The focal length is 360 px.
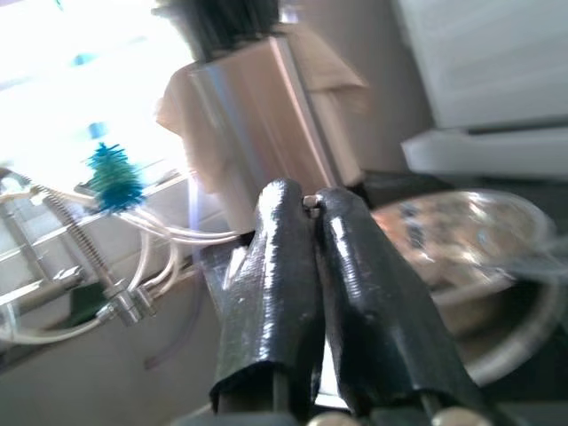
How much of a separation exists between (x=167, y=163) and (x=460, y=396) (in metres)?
0.609

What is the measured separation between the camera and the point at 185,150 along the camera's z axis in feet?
1.488

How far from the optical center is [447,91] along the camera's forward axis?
505 millimetres

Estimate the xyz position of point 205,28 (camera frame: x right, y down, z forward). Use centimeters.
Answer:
(-8.7, -19.2, 38.6)

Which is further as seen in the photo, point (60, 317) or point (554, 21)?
point (60, 317)

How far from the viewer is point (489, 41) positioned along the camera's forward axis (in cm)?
41.9

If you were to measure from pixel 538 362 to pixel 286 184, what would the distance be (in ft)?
0.552

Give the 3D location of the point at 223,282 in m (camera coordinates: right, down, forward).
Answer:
(-0.080, 0.097, 0.456)

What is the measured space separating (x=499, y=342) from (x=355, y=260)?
172mm

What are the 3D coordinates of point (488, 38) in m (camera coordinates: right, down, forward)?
(0.236, -0.196, 0.419)

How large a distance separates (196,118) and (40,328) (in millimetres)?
364

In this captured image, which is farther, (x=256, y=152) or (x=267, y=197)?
(x=256, y=152)

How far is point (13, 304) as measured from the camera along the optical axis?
1.616ft

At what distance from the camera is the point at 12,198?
0.486 metres

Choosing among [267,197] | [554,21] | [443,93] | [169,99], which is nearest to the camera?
[267,197]

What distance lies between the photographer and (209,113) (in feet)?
1.473

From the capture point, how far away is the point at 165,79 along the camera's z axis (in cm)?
42.8

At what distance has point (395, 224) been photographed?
0.957 feet

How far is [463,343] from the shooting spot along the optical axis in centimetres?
19.5

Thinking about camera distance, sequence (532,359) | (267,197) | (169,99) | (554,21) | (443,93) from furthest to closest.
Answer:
1. (443,93)
2. (169,99)
3. (554,21)
4. (532,359)
5. (267,197)

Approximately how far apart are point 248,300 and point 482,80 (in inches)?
19.46

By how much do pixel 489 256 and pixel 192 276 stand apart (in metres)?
0.351

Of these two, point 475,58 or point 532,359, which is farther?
point 475,58
